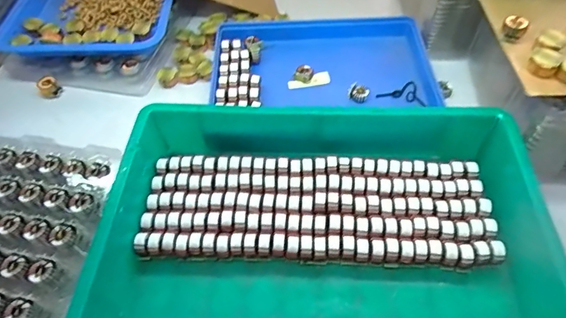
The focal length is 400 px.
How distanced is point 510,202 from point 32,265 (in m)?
0.513

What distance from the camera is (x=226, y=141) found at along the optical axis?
52.2cm

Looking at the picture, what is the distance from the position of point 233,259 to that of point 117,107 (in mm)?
315

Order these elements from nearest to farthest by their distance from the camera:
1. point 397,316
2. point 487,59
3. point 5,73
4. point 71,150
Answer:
point 397,316, point 71,150, point 487,59, point 5,73

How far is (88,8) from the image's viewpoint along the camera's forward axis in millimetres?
691

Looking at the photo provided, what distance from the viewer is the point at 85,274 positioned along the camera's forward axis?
1.229 feet

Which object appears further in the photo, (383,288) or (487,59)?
(487,59)

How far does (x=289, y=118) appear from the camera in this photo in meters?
0.484

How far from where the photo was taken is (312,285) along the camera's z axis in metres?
0.430

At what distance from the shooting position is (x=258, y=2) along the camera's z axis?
770 mm

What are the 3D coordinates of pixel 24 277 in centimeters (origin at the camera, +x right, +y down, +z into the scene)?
(-26.0, 11.9, 40.2)

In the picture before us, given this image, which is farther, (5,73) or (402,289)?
(5,73)

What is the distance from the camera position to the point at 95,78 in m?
0.627

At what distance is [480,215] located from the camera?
446 mm

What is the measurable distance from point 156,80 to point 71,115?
13.8cm

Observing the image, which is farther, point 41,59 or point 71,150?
point 41,59

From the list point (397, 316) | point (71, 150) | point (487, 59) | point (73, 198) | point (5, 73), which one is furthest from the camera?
point (5, 73)

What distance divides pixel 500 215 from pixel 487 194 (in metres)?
0.033

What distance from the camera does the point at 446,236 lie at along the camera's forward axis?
0.432 metres

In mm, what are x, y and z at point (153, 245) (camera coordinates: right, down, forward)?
(-141, 94, 435)

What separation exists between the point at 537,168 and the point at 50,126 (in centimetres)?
66.6

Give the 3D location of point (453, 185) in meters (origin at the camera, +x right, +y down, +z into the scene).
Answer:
(0.200, 0.031, 0.470)

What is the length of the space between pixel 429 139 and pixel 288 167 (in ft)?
0.600
